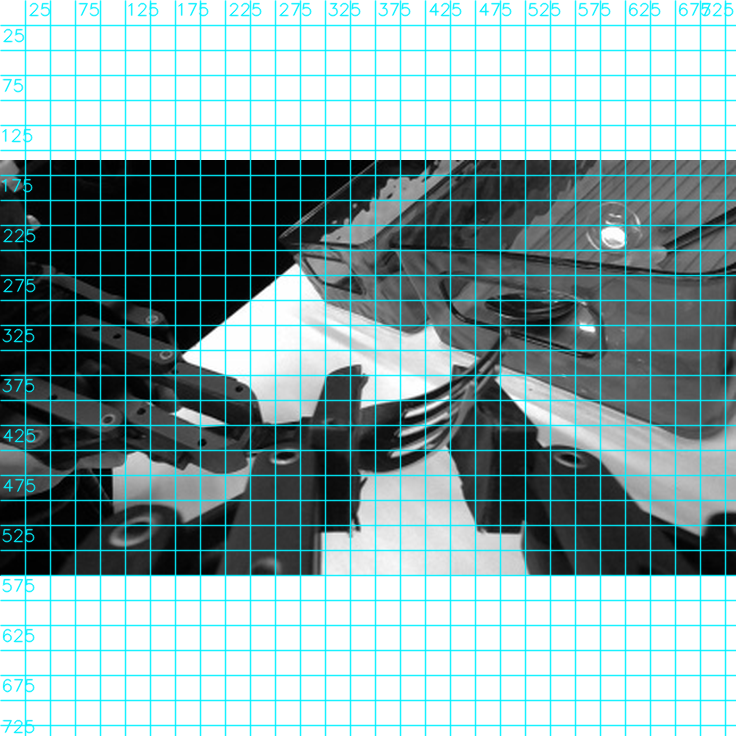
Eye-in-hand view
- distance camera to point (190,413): 33 cm
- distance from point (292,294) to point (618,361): 37 cm
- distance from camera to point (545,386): 19 cm
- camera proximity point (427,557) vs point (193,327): point (427,557)
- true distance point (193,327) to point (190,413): 76 cm
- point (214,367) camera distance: 42 cm
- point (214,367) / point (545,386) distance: 34 cm
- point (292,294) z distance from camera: 45 cm
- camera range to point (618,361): 14 cm
